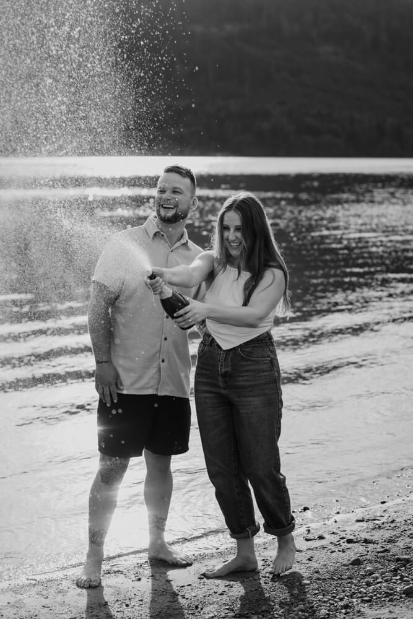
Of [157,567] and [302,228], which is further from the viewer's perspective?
[302,228]

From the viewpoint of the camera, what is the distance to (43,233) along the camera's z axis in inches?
1476

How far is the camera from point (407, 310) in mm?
18406

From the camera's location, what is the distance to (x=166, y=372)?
507 centimetres

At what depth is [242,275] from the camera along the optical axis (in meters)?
4.79

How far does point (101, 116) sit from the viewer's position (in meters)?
69.2

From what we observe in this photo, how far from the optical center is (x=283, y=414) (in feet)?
33.0

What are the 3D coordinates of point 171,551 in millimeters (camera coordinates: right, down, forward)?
(-250, 1746, 5520)

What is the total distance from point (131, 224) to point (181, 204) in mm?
41848

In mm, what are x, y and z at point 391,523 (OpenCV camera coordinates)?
(1435, 1663, 5957)

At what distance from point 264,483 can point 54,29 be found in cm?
6086

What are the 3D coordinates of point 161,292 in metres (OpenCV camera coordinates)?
(-0.26, -0.10, 4.38)

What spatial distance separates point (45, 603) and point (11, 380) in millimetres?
6855

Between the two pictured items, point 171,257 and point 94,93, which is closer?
point 171,257

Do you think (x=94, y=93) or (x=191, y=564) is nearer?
(x=191, y=564)

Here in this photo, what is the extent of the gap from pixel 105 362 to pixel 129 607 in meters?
1.54

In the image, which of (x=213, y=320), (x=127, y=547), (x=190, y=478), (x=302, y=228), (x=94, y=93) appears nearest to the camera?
(x=213, y=320)

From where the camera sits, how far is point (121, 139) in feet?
252

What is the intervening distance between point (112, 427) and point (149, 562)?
1.16m

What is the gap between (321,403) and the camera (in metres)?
10.2

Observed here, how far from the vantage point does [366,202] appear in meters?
68.0

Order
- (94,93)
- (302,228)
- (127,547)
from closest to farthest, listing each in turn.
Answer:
(127,547) < (302,228) < (94,93)

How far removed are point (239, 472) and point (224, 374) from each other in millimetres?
701
